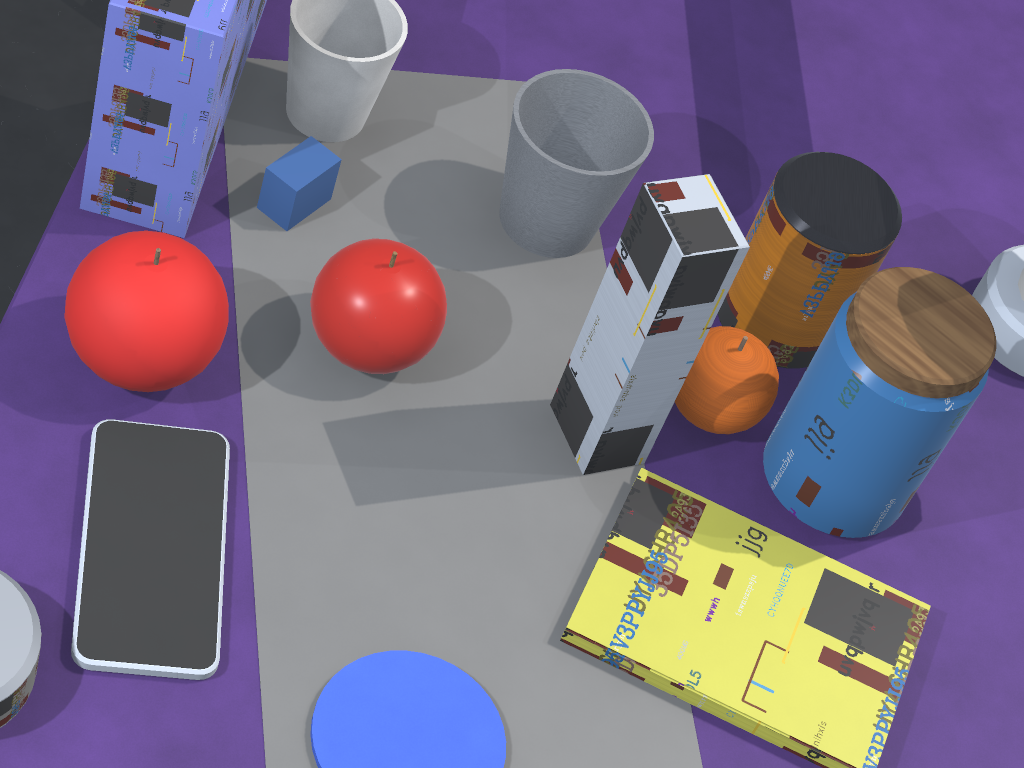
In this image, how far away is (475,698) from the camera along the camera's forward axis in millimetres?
1123

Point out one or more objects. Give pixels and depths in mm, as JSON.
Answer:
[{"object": "box", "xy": [648, 321], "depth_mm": 1132}, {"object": "book", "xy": [749, 625], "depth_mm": 1181}]

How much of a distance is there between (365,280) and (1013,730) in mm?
412

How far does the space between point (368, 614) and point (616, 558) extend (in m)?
0.135

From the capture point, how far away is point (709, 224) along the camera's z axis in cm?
110.8

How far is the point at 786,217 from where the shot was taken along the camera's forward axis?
123.5 centimetres

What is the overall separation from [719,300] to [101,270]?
30.9 centimetres

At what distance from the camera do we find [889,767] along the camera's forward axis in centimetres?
116.2

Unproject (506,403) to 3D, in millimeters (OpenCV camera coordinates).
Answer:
(-3, 11, 1247)

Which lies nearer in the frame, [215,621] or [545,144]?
[215,621]

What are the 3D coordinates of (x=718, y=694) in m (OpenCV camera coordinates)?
(0.104, 0.156, 1.150)

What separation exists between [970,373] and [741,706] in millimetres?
203

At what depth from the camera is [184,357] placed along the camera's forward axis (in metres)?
1.153

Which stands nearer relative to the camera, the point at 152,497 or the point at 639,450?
the point at 152,497

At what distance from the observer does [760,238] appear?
1262 millimetres

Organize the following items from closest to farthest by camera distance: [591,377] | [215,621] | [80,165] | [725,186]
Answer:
[215,621]
[591,377]
[80,165]
[725,186]

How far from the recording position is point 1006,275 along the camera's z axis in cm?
135.4

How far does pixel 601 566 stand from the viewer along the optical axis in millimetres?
1181
